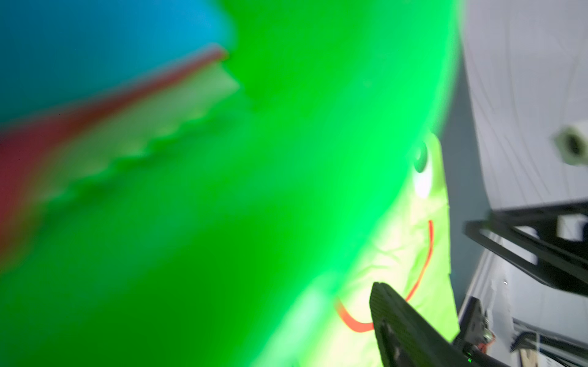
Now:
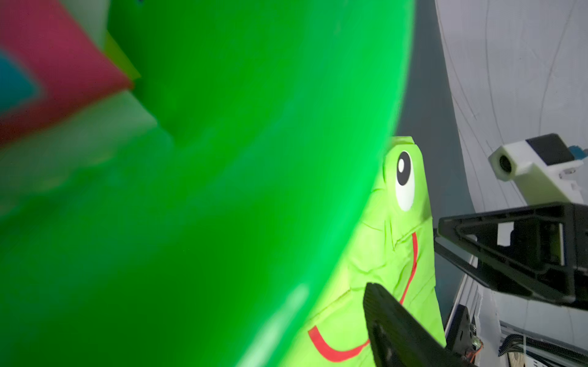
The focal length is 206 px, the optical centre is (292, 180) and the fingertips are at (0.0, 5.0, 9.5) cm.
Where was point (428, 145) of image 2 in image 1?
[445, 136]
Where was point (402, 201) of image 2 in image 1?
[419, 188]
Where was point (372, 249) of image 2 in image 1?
[391, 231]
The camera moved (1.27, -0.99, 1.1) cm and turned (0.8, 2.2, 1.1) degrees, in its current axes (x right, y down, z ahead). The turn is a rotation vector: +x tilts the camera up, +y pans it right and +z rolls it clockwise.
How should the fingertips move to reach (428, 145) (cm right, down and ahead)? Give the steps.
In image 1: (445, 136)
Lens distortion: small
Without the rotation = (445, 136) rotated by (-0.8, -2.2, -1.1) degrees = (432, 137)
Shift in y = 137 - 145 = -8 px, too small to triangulate
Depth by eye ~ 26.9 cm
Right of the camera ~ 17.9 cm
Down from the camera ~ -4.3 cm
From the fingertips = (right, down, depth) - fingertips = (17.9, -4.3, 26.9) - (0.0, 5.0, 9.5) = (17.9, -9.3, 17.4) cm
Is that point where the fingertips would close? no
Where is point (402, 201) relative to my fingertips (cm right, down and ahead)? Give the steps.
In image 1: (419, 188)
Lens distortion: small, but non-square pixels can throw off triangulation
Depth by eye ~ 17.4 cm
Right of the camera = (x - centre x) * depth / focal length = (402 - 292) * 17.4 / 206 = 9.3 cm
Down from the camera = (y - centre y) * depth / focal length = (201 - 180) * 17.4 / 206 = 1.8 cm
From the fingertips = (right, down, depth) - fingertips = (9.3, 1.8, 17.4) - (0.0, 5.0, 9.5) = (9.3, -3.2, 7.9) cm
Is that point where the fingertips would close? no
